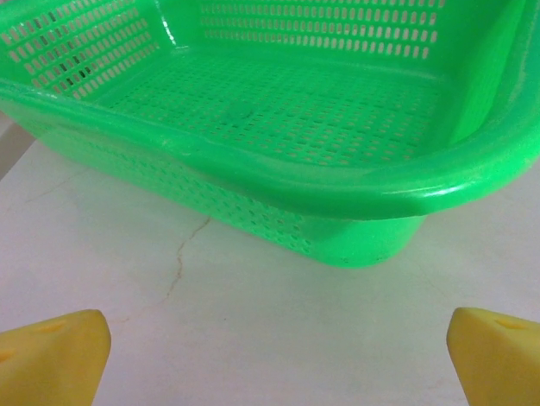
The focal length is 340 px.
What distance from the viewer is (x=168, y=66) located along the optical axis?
1.172ft

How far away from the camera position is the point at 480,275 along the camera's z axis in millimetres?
160

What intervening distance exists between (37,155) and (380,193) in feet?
1.052

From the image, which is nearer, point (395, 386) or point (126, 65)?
point (395, 386)

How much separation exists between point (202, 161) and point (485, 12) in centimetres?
23.4

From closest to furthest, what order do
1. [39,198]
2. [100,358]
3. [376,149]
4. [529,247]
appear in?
[100,358]
[529,247]
[376,149]
[39,198]

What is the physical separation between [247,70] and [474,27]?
0.616ft

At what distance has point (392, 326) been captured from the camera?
151 millimetres

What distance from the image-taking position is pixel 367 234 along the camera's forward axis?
13.0 centimetres

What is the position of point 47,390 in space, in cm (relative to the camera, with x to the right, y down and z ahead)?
(-4.7, 4.0, 7.2)

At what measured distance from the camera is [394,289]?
16.3cm

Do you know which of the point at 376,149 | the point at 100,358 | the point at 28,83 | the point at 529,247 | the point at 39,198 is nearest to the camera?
the point at 100,358

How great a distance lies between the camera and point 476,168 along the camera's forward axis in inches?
3.10

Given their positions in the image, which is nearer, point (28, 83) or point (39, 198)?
point (39, 198)

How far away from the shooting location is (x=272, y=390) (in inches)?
5.62

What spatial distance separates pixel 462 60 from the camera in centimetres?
24.8

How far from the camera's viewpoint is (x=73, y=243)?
0.714ft

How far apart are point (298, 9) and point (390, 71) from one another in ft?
0.332

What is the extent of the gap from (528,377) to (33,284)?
23.5 cm

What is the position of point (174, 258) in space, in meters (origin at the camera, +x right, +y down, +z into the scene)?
(-0.055, 0.032, 0.196)

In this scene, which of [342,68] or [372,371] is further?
[342,68]

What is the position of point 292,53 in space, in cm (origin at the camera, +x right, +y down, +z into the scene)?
(2.2, -14.3, 32.3)

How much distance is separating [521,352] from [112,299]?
182 millimetres
